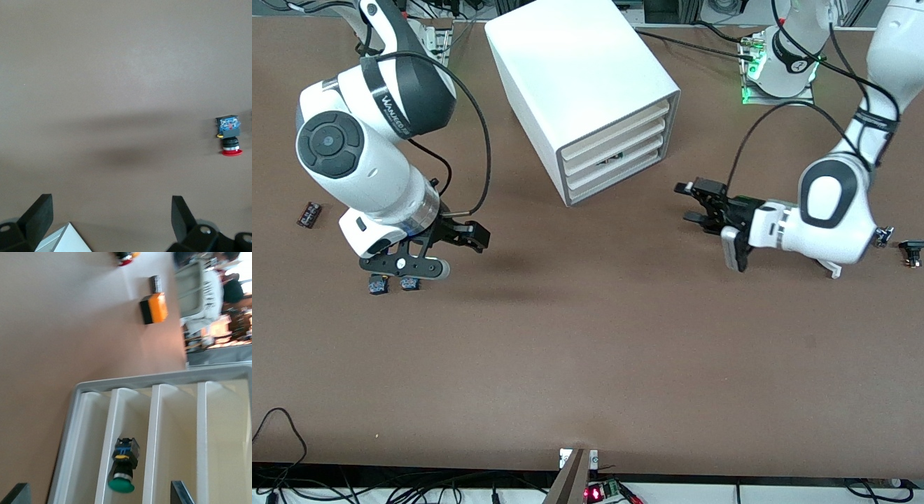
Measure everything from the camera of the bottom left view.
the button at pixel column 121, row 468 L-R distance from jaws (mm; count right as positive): 18
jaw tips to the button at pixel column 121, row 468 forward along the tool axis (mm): 182
